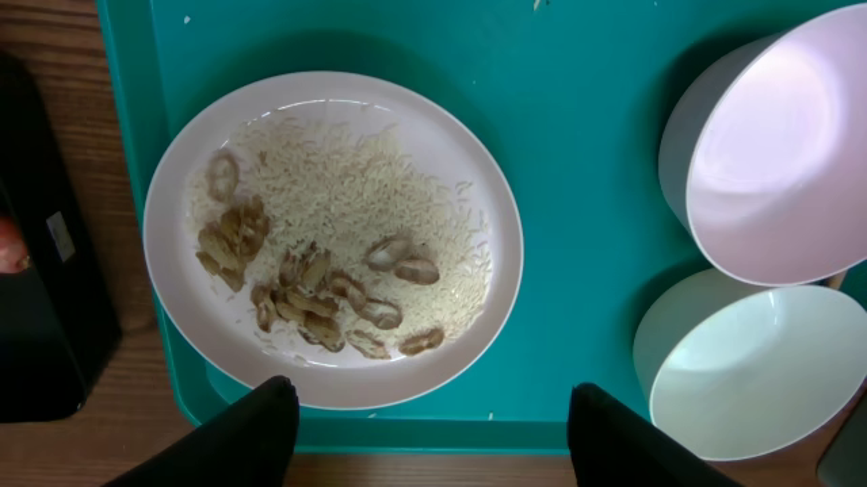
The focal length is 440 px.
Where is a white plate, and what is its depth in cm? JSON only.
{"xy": [354, 383], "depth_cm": 26.2}
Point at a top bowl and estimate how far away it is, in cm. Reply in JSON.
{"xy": [763, 149], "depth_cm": 22.5}
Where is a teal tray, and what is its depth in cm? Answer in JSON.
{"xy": [561, 79], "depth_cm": 21.0}
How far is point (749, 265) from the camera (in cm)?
21.5
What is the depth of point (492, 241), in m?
0.23
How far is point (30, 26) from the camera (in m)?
0.19
